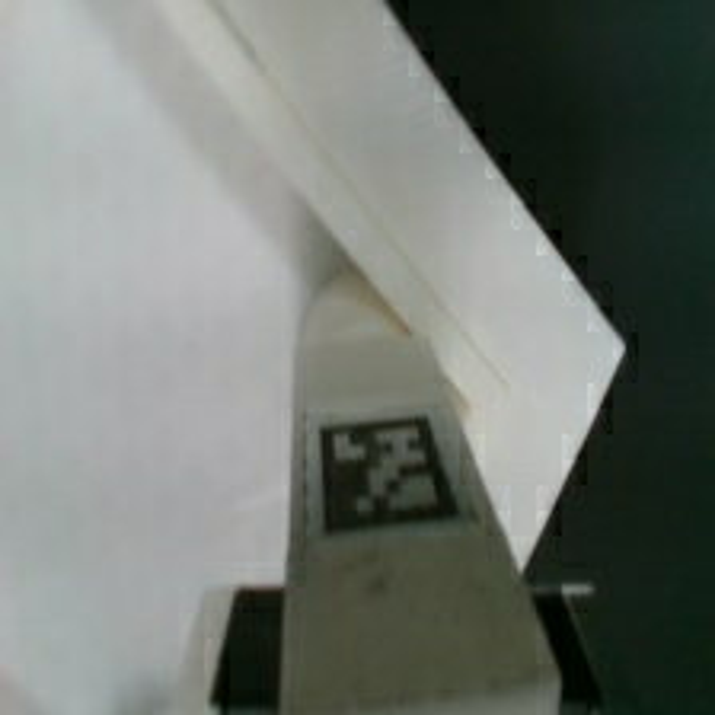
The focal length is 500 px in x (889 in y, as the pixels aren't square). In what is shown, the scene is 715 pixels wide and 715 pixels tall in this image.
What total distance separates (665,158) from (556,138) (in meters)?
0.031

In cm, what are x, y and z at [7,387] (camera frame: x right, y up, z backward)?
(-9.7, -0.6, -13.8)

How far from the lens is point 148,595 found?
5.97 inches

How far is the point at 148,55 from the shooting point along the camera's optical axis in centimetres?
12.5

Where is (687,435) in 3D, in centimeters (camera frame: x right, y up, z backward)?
(10.0, -1.4, -15.6)

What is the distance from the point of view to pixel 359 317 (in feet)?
0.407

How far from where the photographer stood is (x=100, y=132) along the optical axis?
128 millimetres

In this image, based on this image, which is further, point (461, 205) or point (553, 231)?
point (553, 231)

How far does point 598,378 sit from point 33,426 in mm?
149

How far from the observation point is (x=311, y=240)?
0.136 m

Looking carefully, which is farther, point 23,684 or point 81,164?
point 23,684

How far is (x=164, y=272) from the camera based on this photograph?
0.135 m

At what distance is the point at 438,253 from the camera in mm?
112

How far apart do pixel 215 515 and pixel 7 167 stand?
0.074 meters

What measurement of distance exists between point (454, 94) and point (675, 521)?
4.15 inches

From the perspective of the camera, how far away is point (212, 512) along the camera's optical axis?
0.486 feet

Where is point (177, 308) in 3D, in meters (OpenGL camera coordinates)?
(-0.050, 0.007, -0.137)

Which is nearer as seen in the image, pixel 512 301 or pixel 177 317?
pixel 512 301

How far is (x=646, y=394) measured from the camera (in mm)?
152
